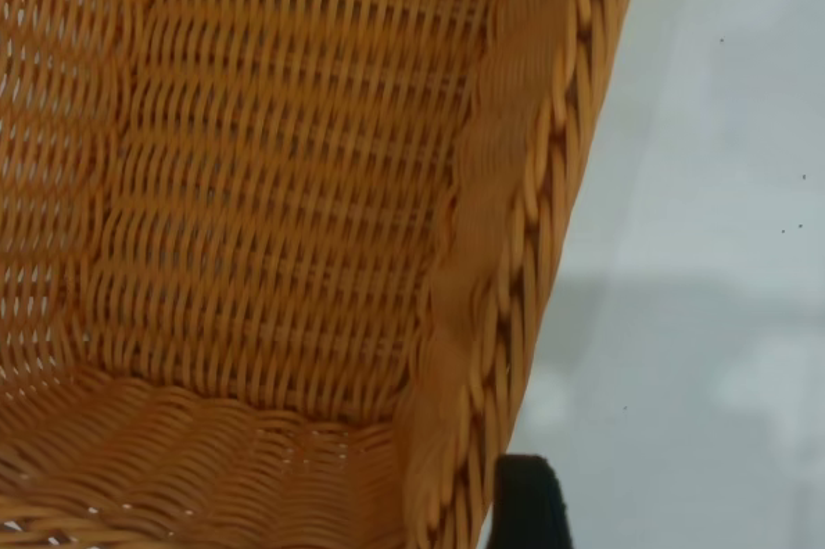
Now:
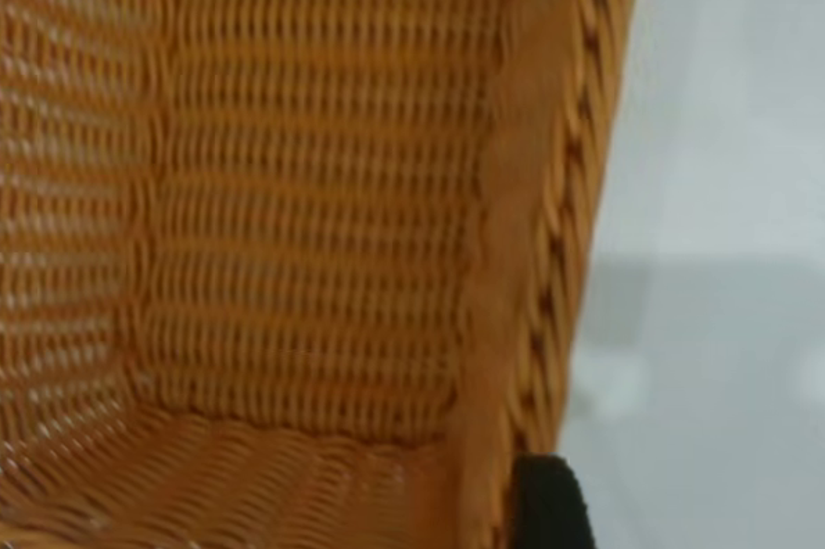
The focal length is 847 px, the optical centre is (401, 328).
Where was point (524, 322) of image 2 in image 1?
[493, 302]
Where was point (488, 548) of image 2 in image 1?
[435, 525]
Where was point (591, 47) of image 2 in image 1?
[583, 39]
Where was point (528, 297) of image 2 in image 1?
[499, 278]
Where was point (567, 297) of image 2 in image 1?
[538, 282]
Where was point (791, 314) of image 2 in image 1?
[737, 331]
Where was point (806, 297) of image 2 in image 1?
[753, 316]
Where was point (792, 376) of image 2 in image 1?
[733, 392]
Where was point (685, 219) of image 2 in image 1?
[646, 229]
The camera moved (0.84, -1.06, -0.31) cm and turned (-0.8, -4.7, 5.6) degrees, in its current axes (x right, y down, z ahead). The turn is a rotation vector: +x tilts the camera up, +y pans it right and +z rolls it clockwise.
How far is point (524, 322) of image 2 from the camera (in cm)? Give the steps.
Match in image 1: (493, 302)
Lens distortion: small
With the camera's turn undone = (493, 302) rotated by (0.8, 4.7, -5.6) degrees = (560, 277)
Disparity in y = 277 − 322 = -45 px
Pixels from centre = 277 − 328 = -51 px
Depth = (focal length × move down − pixels from centre × move ahead) ÷ disparity = (847 × (-1.06) − (-51) × (-0.31)) ÷ (-45) = (-897.82 − 15.81) ÷ (-45) = -913.63 ÷ (-45) = 20.3 cm
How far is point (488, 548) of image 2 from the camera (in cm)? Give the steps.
Match in image 1: (435, 525)
Lens distortion: small
With the camera's turn undone = (435, 525) rotated by (0.8, 4.7, -5.6) degrees = (523, 506)
Disparity in y = 506 − 548 = -42 px
Pixels from centre = 506 − 328 = 178 px
Depth = (focal length × move down − pixels from centre × move ahead) ÷ disparity = (847 × (-1.06) − 178 × (-0.31)) ÷ (-42) = (-897.82 − (-55.18)) ÷ (-42) = -842.64 ÷ (-42) = 20.1 cm
